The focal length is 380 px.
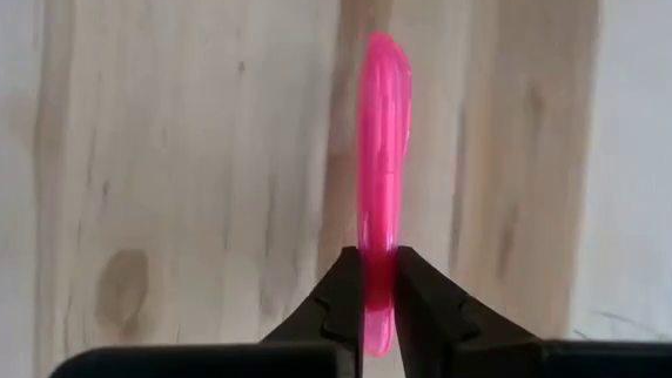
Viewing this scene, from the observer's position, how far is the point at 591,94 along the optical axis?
0.125 m

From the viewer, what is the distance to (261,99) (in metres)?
0.128

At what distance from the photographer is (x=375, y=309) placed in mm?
94

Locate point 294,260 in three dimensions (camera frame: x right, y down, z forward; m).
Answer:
(-0.014, 0.024, 0.128)

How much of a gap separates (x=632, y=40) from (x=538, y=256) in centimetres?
7.9

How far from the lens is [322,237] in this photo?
127 mm

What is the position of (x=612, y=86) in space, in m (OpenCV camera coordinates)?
(0.093, -0.035, 0.125)

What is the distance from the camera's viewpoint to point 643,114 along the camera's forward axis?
0.125 m

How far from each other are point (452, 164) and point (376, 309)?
2.28 inches

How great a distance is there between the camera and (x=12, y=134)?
12.9 cm

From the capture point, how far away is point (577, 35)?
12.5 cm

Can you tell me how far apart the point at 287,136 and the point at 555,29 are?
97mm

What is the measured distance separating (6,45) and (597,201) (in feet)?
0.676

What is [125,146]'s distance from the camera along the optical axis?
0.129m

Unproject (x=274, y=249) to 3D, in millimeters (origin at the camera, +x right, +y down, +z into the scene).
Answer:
(-21, 20, 128)

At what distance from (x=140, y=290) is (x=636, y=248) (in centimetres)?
16.9

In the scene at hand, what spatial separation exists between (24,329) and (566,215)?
189mm

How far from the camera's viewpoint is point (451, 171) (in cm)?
12.6
